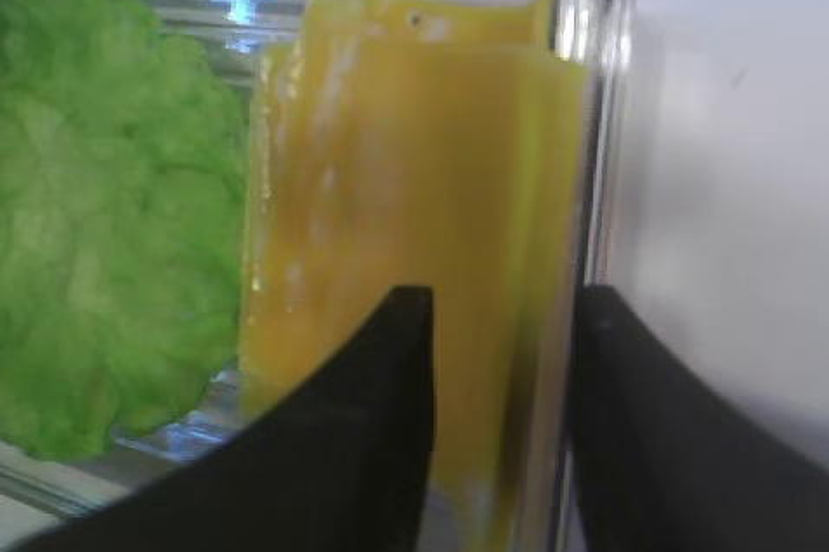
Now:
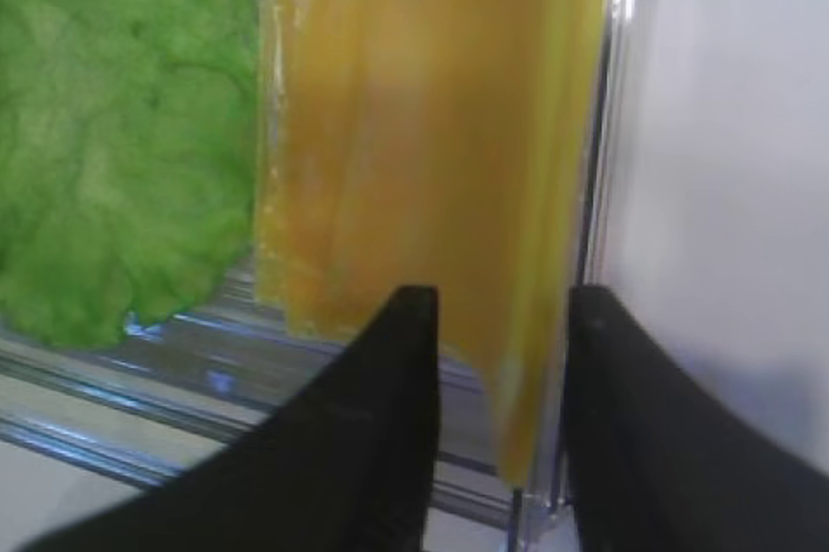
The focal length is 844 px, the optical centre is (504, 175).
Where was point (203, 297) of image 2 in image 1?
[189, 407]
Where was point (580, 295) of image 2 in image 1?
on the gripper
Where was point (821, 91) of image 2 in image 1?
out of view
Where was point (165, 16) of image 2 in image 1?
[157, 118]
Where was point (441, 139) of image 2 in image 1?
[423, 252]
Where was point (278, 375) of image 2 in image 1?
hidden
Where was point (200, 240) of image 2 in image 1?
[187, 347]
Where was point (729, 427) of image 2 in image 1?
on the gripper
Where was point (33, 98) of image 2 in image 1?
[28, 199]
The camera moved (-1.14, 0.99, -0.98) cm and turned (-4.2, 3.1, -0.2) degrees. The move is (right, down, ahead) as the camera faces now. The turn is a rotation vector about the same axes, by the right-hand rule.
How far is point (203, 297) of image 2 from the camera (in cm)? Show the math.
In image 1: (189, 407)
Lens distortion: small
Corrected for the turn = (189, 407) rotated by (4.2, -3.1, 0.2) degrees = (141, 345)
Shift in x = 141 - 203 = -62 px
Pixels from centre = 141 - 504 = -363 px
Depth = (focal length · move right - pixels from centre · move ahead) / shift = (844 · (-1.14) - (-363) · (-0.98)) / (-62) = (-962.16 - 355.74) / (-62) = -1317.9 / (-62) = 21.3 cm
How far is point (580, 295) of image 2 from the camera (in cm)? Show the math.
In image 1: it moves with the camera, so can't triangulate
Depth ≈ 11.3 cm
